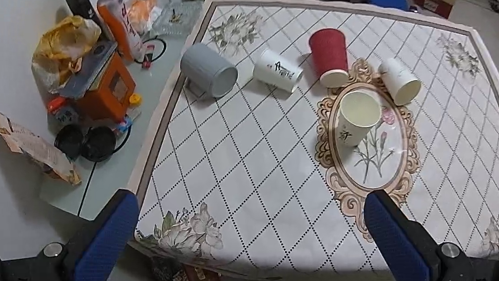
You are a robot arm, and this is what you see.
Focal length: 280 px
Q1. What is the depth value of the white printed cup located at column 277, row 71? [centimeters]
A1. 54.3 cm

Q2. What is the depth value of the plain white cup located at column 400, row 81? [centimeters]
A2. 49.6 cm

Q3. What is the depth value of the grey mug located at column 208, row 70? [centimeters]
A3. 53.6 cm

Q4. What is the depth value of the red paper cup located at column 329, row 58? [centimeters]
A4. 54.3 cm

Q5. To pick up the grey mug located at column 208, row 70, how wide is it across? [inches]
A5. 3.3 in

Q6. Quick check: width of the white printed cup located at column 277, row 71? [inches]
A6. 2.5 in

